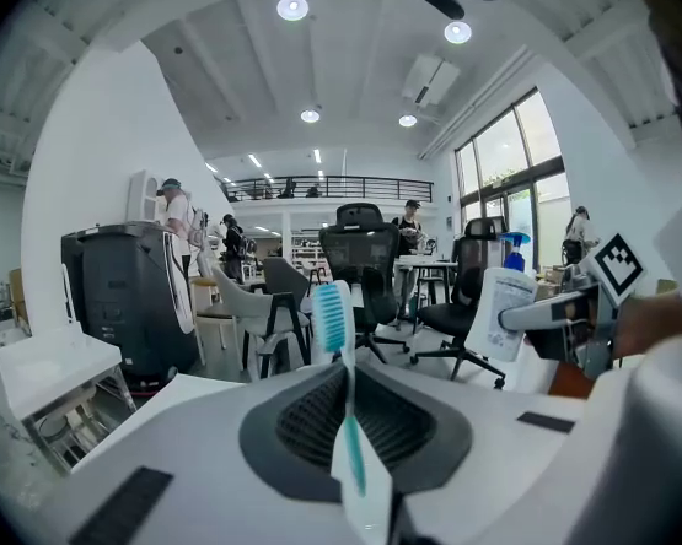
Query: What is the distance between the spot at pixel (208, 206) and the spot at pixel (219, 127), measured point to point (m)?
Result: 4.04
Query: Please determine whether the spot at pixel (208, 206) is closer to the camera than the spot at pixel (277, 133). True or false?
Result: true
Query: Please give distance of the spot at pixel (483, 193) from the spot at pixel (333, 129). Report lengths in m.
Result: 4.68
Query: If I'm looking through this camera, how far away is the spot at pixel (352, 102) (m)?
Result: 4.17
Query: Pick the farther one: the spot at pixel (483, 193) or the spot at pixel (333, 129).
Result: spot at pixel (333, 129)
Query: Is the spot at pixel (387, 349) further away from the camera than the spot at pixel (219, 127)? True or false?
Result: false
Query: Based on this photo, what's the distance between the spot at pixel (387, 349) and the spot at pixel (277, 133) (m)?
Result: 6.49
